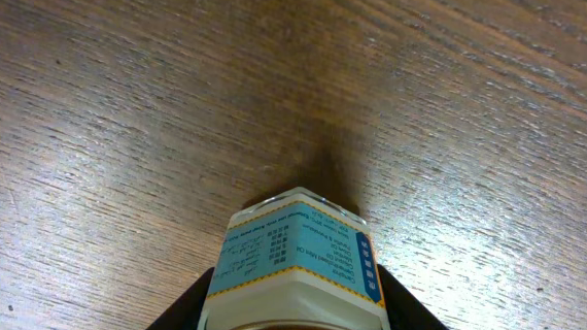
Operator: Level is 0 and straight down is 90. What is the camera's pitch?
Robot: 60 degrees.
